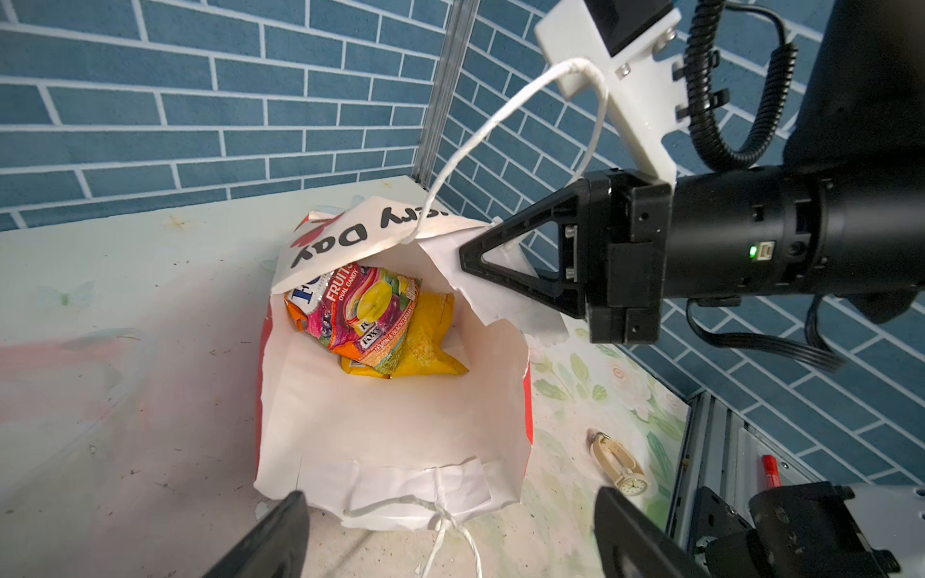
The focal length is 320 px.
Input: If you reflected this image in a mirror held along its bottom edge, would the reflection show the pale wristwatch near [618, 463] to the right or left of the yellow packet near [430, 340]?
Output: right
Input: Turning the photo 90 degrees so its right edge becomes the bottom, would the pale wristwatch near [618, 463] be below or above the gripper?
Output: below
